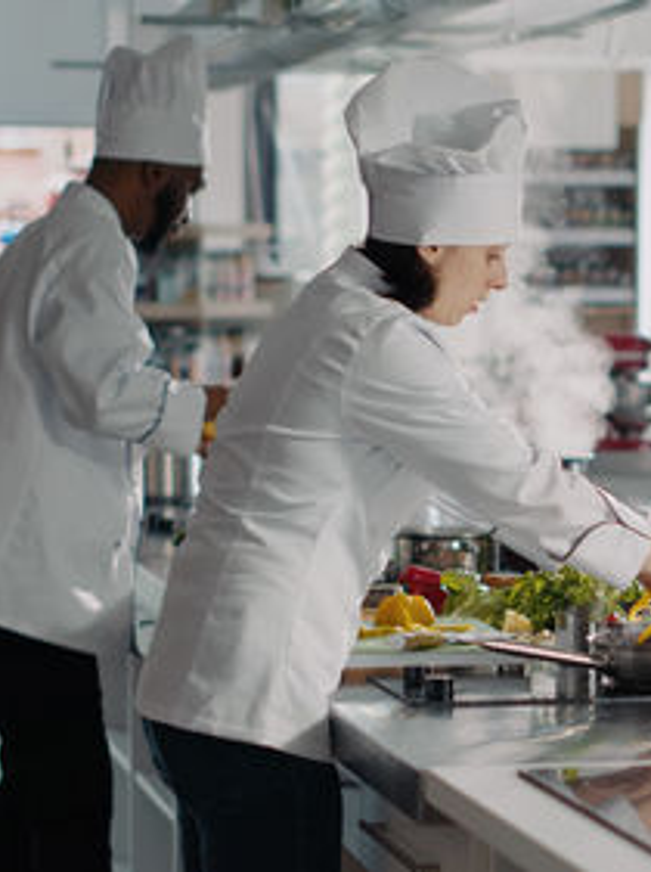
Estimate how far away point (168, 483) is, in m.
6.207
